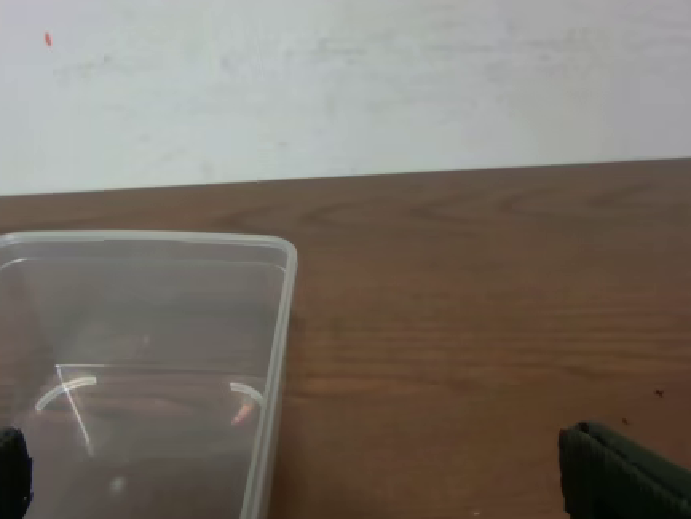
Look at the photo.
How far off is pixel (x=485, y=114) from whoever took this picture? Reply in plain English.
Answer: Maybe 61.5 cm.
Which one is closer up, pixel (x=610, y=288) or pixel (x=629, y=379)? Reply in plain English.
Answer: Should be pixel (x=629, y=379).
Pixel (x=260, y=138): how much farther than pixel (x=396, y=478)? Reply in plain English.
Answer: Pixel (x=260, y=138) is 31.6 cm farther back.
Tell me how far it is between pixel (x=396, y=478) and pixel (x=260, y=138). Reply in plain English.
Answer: About 42.6 cm apart.
